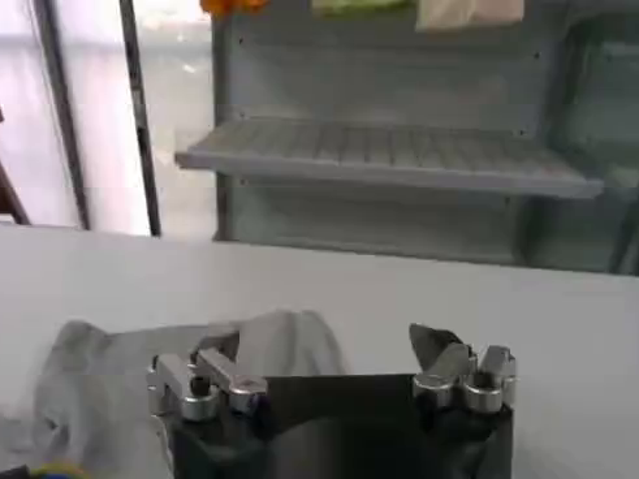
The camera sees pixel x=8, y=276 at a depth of 0.35 meters.
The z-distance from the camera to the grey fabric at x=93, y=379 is 0.25 meters.
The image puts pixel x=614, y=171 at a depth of 0.86 meters.
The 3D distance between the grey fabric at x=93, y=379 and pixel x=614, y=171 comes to 0.97 meters.
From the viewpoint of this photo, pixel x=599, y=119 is 0.94 meters away.
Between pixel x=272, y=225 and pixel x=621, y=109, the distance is 0.94 meters.
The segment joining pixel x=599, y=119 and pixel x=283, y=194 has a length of 0.83 meters.
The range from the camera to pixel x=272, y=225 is 1.38 meters.
